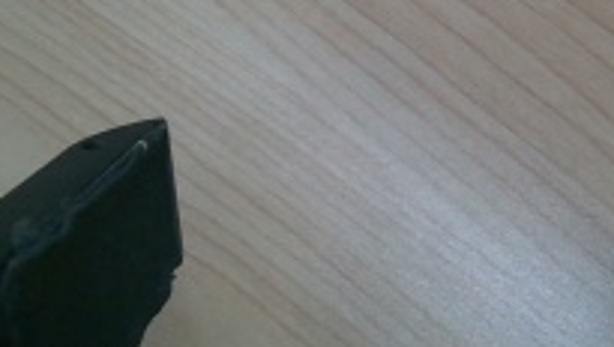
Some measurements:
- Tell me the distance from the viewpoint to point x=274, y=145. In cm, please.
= 13.9
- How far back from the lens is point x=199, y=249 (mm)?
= 132
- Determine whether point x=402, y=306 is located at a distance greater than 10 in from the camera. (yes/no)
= no
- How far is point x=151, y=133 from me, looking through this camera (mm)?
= 90
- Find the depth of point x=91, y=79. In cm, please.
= 15.1
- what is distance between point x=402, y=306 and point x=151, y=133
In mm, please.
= 58
